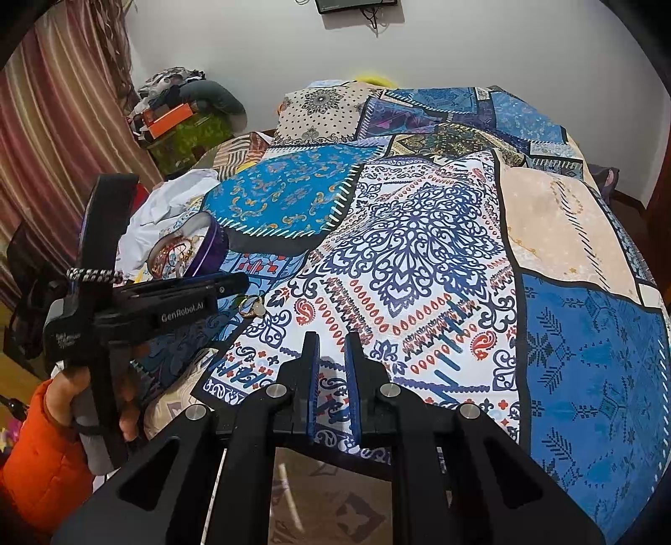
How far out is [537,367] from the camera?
0.323 ft

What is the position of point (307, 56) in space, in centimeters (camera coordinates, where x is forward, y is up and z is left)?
(104.9, 123.4, 11.1)

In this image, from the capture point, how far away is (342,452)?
0.092 m

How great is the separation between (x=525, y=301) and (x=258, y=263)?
0.230 m

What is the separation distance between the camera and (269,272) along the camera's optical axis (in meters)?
0.239

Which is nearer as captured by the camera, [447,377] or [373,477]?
[373,477]

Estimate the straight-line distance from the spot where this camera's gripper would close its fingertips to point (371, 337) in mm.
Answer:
26

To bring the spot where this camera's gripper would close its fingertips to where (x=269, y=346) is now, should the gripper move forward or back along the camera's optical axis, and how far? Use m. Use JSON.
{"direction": "forward", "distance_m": 0.020}

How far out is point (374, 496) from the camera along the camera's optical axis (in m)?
0.072

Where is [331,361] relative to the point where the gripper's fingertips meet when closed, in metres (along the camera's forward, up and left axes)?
(0.006, -0.009, -0.001)

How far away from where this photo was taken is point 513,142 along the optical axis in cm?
38.5

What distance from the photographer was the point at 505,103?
1.474 ft

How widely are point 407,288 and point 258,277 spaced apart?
144 millimetres

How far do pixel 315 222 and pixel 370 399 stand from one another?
0.735ft

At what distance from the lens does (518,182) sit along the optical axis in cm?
20.3

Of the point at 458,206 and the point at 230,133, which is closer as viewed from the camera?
the point at 458,206

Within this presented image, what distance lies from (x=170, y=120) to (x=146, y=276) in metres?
1.320

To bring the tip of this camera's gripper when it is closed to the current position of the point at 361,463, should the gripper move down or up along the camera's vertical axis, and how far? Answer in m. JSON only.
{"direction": "down", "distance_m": 0.040}

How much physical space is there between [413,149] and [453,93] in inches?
17.94

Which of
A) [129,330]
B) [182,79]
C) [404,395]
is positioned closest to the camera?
[404,395]

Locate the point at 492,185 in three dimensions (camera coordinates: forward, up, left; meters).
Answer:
(0.195, 0.085, -0.154)

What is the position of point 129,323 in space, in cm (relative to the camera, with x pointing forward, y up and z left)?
(10.5, -2.4, 10.3)

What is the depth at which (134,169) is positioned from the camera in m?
1.295

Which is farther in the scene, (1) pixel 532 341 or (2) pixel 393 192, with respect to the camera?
(2) pixel 393 192

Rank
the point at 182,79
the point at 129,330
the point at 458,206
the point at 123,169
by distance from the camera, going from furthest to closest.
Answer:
1. the point at 123,169
2. the point at 182,79
3. the point at 458,206
4. the point at 129,330

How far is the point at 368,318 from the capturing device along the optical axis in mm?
145

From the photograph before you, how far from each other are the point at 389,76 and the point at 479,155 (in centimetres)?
126.8
